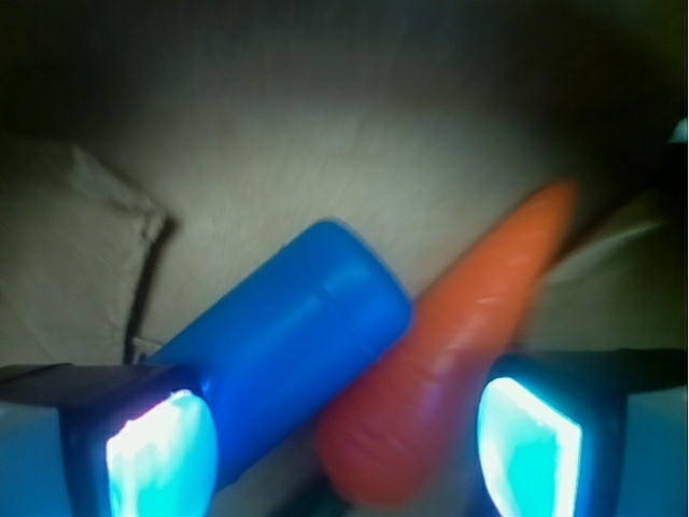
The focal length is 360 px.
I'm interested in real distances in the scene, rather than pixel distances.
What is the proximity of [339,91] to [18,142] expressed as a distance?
8.8 cm

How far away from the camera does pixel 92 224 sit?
0.091 m

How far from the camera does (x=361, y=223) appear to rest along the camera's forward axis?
9.8 centimetres

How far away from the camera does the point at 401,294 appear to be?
75mm

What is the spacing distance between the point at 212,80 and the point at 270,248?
4.6 cm

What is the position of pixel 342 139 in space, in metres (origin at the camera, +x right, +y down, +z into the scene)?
(0.004, -0.034, 0.096)

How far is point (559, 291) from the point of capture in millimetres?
95

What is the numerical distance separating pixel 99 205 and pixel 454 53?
0.324 feet

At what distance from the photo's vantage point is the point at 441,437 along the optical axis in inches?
3.19

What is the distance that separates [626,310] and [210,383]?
115 millimetres

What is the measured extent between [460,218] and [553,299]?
3.4 centimetres

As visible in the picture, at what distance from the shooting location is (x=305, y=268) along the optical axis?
7.4cm

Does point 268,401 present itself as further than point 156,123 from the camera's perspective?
No

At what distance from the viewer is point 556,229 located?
0.292 feet

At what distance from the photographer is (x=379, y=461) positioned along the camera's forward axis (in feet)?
0.259

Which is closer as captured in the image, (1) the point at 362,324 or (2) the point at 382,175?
(1) the point at 362,324

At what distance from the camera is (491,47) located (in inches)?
3.24

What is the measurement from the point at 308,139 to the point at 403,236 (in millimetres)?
37

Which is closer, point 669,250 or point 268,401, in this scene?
point 268,401

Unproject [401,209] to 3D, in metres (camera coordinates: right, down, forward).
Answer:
(0.020, -0.015, 0.099)

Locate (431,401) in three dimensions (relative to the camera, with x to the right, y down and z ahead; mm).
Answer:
(23, 31, 79)
